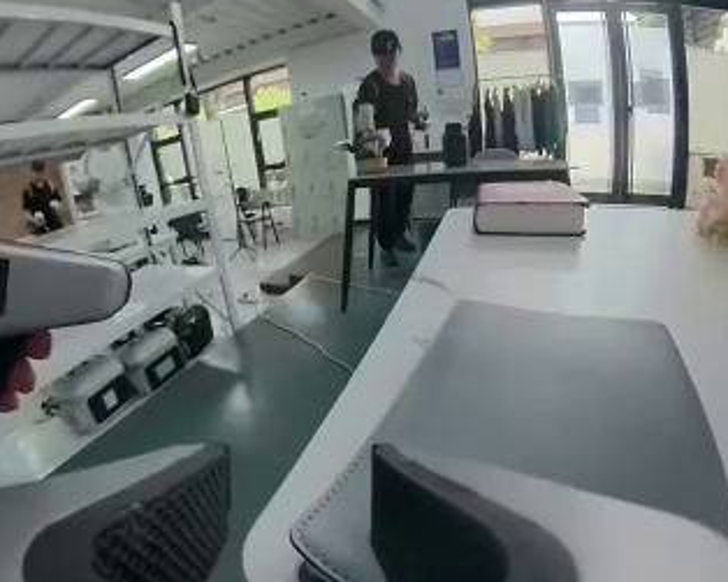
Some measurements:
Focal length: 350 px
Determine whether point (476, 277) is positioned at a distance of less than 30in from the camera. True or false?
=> true
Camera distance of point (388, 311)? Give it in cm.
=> I'd estimate 207.4cm.
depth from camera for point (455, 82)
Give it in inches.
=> Roughly 146.1in from the viewpoint.
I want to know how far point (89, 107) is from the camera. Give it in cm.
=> Approximately 370.4cm.
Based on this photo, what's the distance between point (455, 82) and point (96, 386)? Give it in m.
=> About 4.397m apart.
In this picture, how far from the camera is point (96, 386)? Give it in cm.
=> Roughly 125.6cm from the viewpoint.
